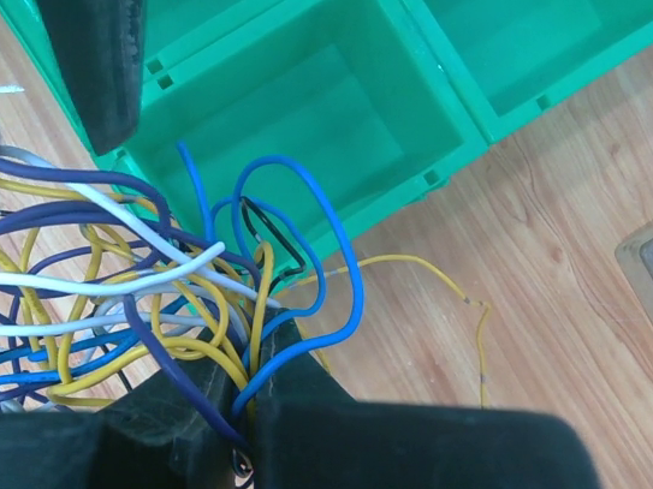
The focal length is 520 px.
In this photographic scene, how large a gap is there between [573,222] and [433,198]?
9.8 cm

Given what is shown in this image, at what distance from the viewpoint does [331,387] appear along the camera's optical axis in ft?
0.29

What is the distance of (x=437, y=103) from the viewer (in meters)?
0.28

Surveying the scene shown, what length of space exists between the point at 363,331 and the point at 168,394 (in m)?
0.27

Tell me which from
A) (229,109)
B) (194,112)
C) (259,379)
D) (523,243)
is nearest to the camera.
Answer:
(259,379)

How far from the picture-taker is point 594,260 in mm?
371

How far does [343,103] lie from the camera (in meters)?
0.34

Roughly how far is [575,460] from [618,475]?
0.41 metres

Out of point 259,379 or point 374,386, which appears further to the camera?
point 374,386

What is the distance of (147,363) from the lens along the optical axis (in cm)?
30.8

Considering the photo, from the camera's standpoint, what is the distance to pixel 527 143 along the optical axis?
0.36m

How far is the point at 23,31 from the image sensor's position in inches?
10.97

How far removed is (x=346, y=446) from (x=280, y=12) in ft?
0.86

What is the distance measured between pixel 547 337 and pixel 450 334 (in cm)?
6.8

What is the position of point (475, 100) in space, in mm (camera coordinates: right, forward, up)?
(75, 274, 73)

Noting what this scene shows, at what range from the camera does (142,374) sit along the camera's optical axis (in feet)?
1.01

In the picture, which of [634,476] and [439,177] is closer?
[439,177]

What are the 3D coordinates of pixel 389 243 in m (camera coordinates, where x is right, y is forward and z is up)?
(0.040, 0.347, 0.001)

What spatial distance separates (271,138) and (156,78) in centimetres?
9.9

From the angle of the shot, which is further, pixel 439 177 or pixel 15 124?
pixel 15 124

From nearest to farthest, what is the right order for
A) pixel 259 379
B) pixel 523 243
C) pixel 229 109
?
pixel 259 379 → pixel 229 109 → pixel 523 243

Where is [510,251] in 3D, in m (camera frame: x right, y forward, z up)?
(0.122, 0.361, -0.005)

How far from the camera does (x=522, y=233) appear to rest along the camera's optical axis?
14.27 inches
